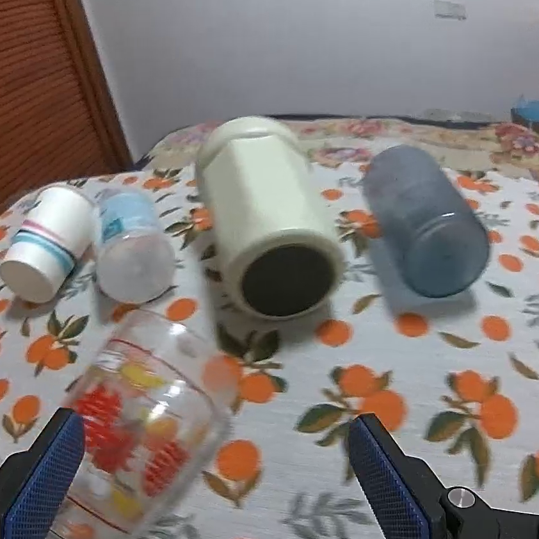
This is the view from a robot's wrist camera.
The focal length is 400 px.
> To widen the gap between the white striped paper cup at (47, 252) and the blue tumbler at (426, 223), which way in the picture should the white striped paper cup at (47, 252) be slid, left or right?
left
> If the white striped paper cup at (47, 252) had been mistakenly moved to exactly where the cream tumbler at (269, 223) is, which way would it need to go back in the image, right or left?
left
> To correct an aim that landed on the cream tumbler at (269, 223) when the blue tumbler at (426, 223) was the target, which way in the image should it move, right or left?
right
